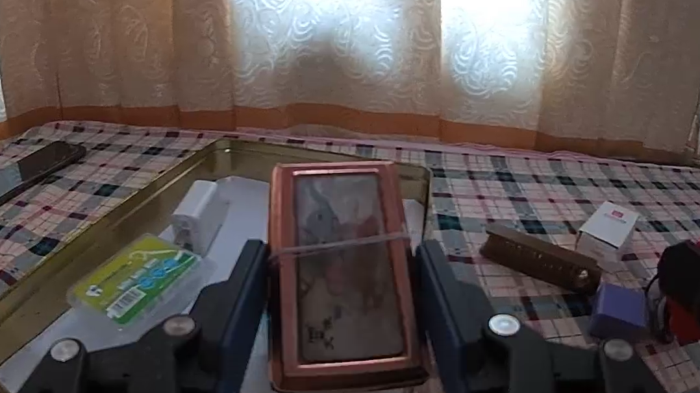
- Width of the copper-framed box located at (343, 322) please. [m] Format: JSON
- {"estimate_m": 0.040}
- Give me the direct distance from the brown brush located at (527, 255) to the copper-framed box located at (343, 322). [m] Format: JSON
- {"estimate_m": 0.217}
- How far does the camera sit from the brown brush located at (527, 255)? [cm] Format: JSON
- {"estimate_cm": 26.4}
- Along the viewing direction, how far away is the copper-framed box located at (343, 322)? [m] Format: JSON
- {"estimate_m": 0.098}
